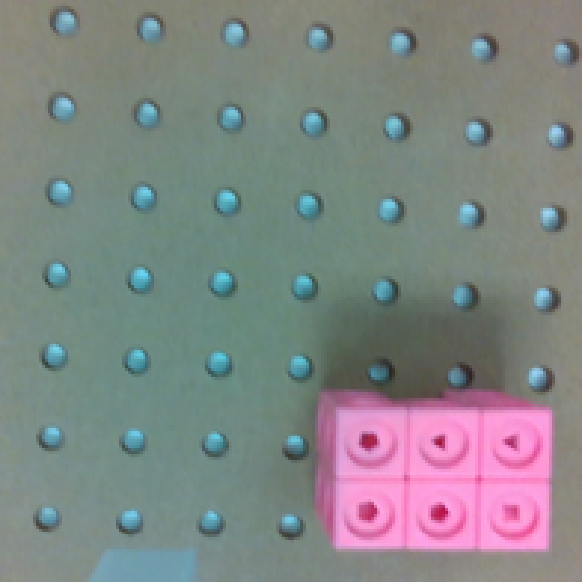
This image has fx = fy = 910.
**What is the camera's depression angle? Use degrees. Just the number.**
84

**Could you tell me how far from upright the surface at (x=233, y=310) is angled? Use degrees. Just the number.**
90

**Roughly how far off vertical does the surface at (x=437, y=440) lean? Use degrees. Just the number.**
85

